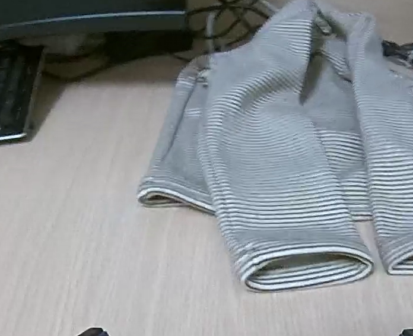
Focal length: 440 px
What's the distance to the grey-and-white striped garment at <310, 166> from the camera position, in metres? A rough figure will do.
Approximately 0.35 metres

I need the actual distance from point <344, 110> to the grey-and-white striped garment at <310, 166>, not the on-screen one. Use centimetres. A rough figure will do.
Approximately 13 centimetres

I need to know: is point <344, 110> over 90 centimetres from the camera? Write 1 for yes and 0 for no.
0

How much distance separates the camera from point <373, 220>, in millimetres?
Approximately 307 millimetres

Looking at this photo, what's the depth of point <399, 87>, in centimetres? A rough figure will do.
Approximately 40 centimetres

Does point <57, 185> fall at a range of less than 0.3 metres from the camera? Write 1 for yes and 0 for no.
0

